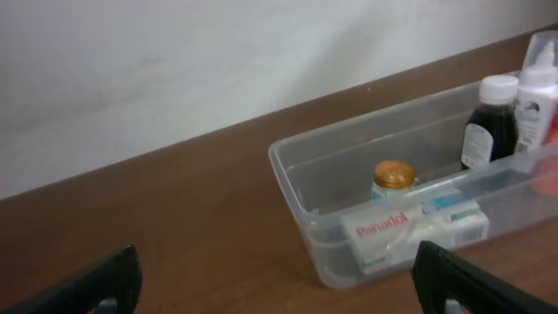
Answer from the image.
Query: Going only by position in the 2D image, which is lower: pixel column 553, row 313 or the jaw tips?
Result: Pixel column 553, row 313.
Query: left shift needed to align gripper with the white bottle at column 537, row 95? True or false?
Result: False.
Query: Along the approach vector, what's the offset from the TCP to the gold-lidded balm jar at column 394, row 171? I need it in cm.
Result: 18.5 cm.
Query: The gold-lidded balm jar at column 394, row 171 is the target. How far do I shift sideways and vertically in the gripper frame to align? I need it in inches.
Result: Right 4.7 in, down 2.7 in.
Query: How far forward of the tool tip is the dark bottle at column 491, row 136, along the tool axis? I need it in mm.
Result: 200 mm.
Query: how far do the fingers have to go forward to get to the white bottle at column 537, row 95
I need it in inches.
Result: 7.9 in.
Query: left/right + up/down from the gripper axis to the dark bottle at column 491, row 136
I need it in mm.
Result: Right 219 mm, down 36 mm.
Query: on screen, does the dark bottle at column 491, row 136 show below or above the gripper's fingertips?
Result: Above.
